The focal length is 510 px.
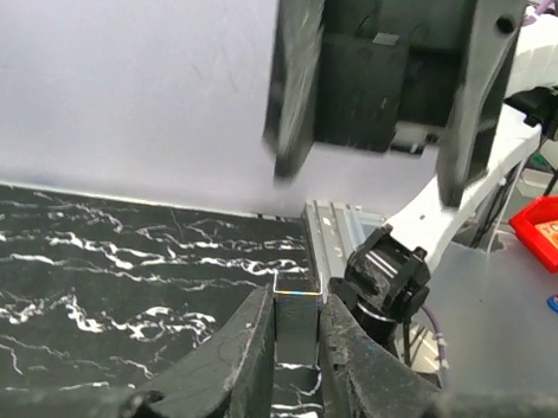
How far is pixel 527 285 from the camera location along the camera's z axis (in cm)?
79.0

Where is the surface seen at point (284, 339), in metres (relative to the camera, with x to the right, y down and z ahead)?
(0.002, 0.034, 0.132)

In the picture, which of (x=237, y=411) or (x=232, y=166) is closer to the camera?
(x=237, y=411)

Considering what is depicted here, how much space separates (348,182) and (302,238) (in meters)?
0.133

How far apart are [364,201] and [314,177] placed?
10.0cm

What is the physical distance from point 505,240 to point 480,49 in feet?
2.553

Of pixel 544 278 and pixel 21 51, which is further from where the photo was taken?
pixel 544 278

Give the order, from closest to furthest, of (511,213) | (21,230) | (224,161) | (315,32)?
1. (315,32)
2. (21,230)
3. (224,161)
4. (511,213)

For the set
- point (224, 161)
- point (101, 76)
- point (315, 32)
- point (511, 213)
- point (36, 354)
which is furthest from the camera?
point (511, 213)

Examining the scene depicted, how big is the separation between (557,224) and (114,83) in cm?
77.0

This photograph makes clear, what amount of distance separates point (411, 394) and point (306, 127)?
0.433 feet

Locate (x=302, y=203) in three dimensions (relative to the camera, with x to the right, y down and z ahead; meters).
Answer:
(0.040, -0.009, 0.850)

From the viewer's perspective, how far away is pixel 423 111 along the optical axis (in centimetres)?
24.0

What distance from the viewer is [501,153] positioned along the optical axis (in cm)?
53.1

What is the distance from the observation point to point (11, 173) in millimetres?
784

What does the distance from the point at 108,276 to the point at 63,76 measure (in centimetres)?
28.4

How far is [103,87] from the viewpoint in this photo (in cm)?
72.0

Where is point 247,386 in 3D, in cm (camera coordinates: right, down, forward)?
(-0.5, 3.0, 8.4)

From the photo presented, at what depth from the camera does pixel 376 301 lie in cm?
53.2

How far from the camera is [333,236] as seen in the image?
789mm

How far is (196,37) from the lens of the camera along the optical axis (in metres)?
0.691

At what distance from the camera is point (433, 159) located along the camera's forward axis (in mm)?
819

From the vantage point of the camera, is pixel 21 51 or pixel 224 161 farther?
pixel 224 161
